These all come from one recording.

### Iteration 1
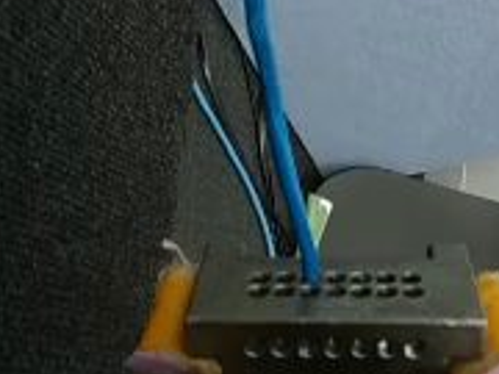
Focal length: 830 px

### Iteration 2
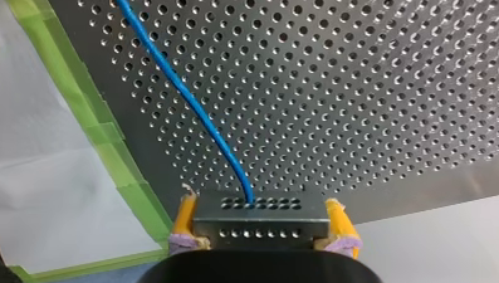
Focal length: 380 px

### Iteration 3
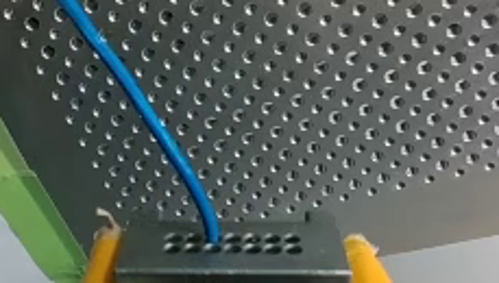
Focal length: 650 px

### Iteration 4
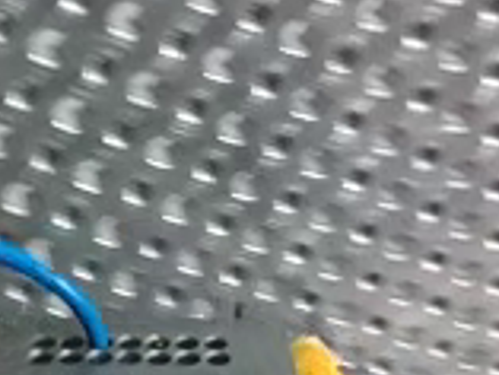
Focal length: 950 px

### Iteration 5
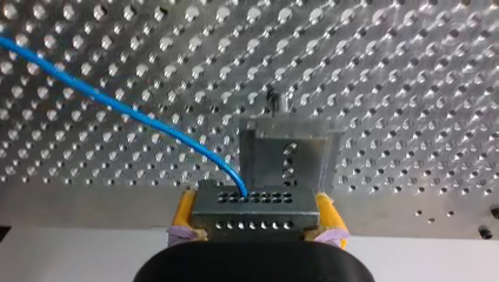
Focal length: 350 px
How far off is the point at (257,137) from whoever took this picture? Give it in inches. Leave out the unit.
5.8

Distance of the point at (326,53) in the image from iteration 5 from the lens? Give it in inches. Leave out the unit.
9.6

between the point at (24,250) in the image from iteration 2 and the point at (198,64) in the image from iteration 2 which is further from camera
point at (24,250) in the image from iteration 2

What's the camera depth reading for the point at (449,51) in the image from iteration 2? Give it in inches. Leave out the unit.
14.7

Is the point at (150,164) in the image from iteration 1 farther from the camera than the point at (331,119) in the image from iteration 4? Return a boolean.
true

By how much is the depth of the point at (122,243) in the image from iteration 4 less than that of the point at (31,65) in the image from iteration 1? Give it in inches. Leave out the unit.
3.0

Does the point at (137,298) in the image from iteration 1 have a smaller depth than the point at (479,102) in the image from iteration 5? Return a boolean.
false

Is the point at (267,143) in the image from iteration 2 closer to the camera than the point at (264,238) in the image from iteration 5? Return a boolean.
false

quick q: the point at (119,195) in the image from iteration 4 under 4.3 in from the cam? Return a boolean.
false

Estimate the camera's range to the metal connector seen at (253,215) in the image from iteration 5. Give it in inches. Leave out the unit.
4.4

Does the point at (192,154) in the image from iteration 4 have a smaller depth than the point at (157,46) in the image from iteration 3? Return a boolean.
true

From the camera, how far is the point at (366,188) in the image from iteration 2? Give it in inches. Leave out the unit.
18.7

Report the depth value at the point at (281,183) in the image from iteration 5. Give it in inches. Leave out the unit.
6.4

